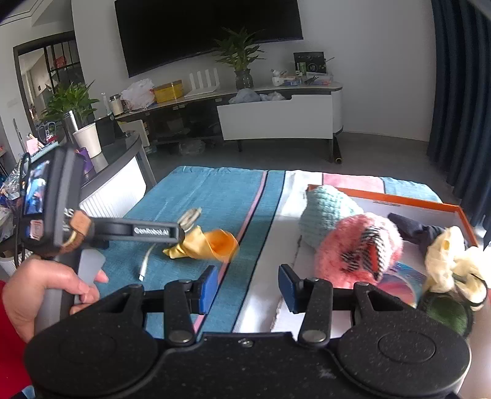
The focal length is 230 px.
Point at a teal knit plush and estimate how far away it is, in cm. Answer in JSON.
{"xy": [324, 209], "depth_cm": 22.1}
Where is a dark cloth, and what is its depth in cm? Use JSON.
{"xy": [413, 228], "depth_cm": 21.5}
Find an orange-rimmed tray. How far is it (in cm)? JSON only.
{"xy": [398, 200], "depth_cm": 24.4}
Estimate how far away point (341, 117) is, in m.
1.124
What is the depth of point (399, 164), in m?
1.096
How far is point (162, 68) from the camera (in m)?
1.396
